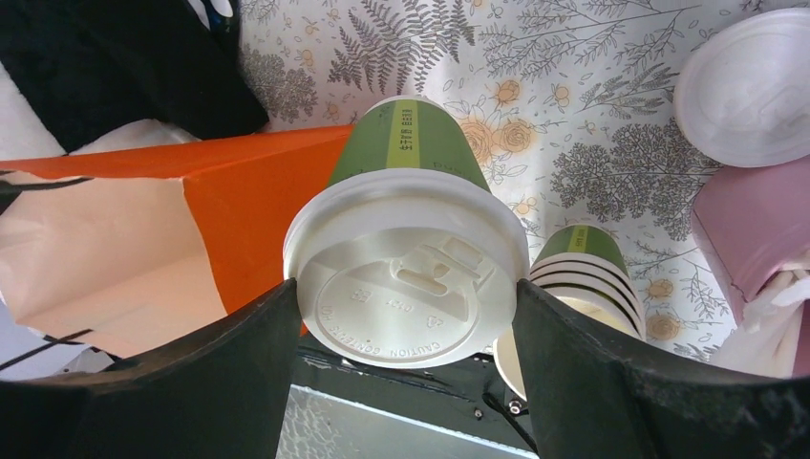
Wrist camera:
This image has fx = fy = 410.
1. What's the camera's distance to the white lid at pixel [406, 248] (cm)? Roughly is fine.
about 13 centimetres
2. For my lab report, what is the width of the white lid at pixel [406, 248] (cm)? Roughly is fine.
about 8 centimetres
